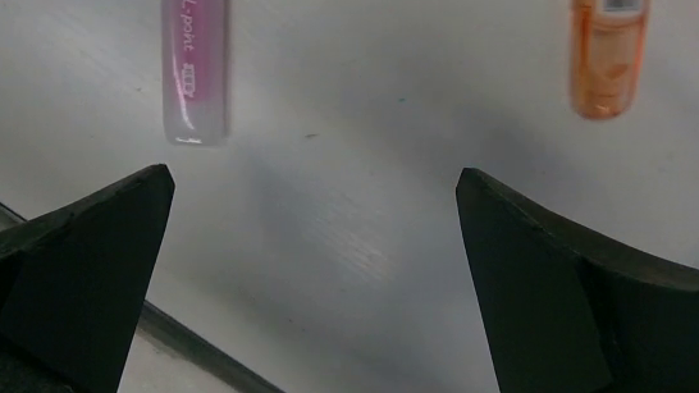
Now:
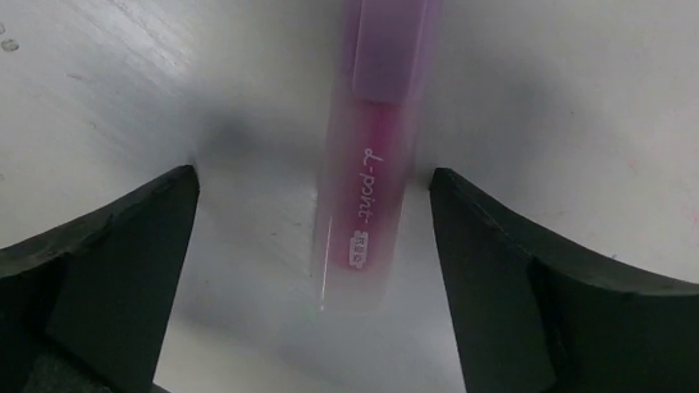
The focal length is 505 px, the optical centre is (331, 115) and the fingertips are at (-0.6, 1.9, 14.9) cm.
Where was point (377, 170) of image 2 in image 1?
[193, 11]
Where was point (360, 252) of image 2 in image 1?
[190, 82]
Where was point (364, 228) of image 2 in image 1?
[190, 60]
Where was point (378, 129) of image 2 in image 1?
out of view
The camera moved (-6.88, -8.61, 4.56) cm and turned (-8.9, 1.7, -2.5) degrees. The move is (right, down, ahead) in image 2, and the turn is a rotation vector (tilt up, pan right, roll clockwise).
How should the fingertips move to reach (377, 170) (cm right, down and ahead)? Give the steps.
Same point in image 1: (193, 11)
Lens distortion: small
Corrected for the turn = (193, 11) rotated by (8.9, -1.7, 2.5) degrees = (177, -82)
Parallax in y = -82 − 170 = -252 px
Pixels from centre = -82 − 115 = -197 px
Depth = (focal length × move down − pixels from centre × move ahead) / parallax = (505 × (-8.61) − (-197) × 4.56) / (-252) = (-4348.05 − (-898.32)) / (-252) = -3449.73 / (-252) = 13.7 cm
Right of the camera = (x − centre x) × depth / focal length = (377 − 331) × 13.7 / 505 = 1.2 cm
Down from the camera = (y − centre y) × depth / focal length = (170 − 115) × 13.7 / 505 = 1.5 cm
Offset = (right, down, depth) − fingertips = (1.2, 1.5, 13.7) − (-0.6, 1.9, 14.9) = (1.8, -0.4, -1.2) cm
Between the fingers? maybe
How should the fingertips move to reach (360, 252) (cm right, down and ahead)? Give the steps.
Same point in image 1: (190, 82)
Lens distortion: small
Corrected for the turn = (190, 82) rotated by (8.9, -1.7, 2.5) degrees = (173, -6)
Parallax in y = -6 − 252 = -258 px
Pixels from centre = -6 − 115 = -121 px
Depth = (focal length × move down − pixels from centre × move ahead) / parallax = (505 × (-8.61) − (-121) × 4.56) / (-258) = (-4348.05 − (-551.76)) / (-258) = -3796.29 / (-258) = 14.7 cm
Right of the camera = (x − centre x) × depth / focal length = (360 − 331) × 14.7 / 505 = 0.8 cm
Down from the camera = (y − centre y) × depth / focal length = (252 − 115) × 14.7 / 505 = 4.0 cm
Offset = (right, down, depth) − fingertips = (0.8, 4.0, 14.7) − (-0.6, 1.9, 14.9) = (1.4, 2.1, -0.2) cm
Between the fingers? maybe
